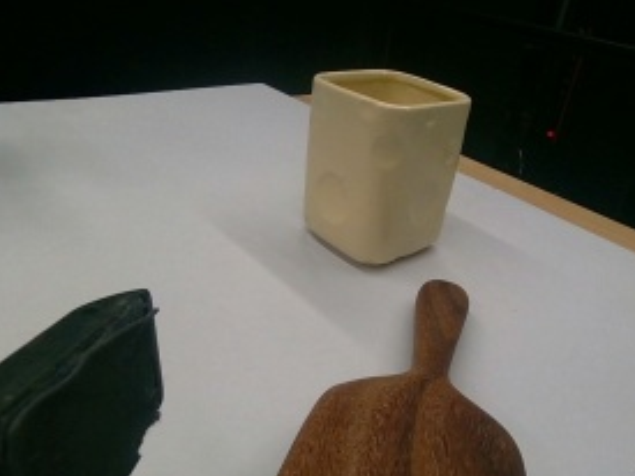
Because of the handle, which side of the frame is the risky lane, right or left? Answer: right
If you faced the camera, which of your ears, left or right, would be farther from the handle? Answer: right
